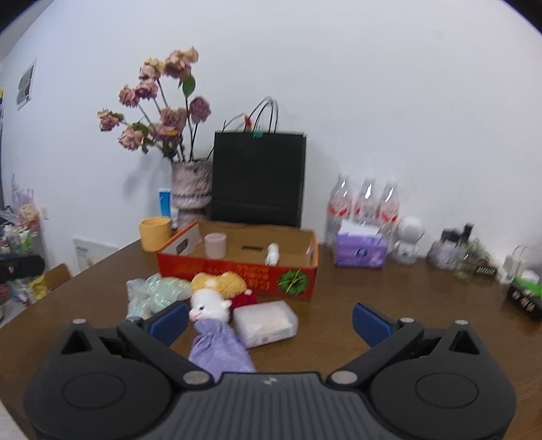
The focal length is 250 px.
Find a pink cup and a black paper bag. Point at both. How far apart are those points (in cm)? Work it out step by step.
Pink cup: pixel (215, 245), depth ~ 62.3 cm
Black paper bag: pixel (259, 179), depth ~ 66.3 cm
Gap across the image ~ 20.8 cm
Depth gap = 66.3 - 62.3 = 4.0 cm
Total distance = sqrt(gap across the image**2 + depth gap**2) = sqrt(20.8**2 + 4.0**2) = 21.2 cm
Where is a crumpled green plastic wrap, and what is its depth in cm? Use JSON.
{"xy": [159, 291], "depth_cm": 39.4}
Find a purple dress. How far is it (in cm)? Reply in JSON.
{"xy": [219, 350], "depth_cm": 31.9}
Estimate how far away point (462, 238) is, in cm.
63.2
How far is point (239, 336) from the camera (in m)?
0.360
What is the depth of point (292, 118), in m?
0.696
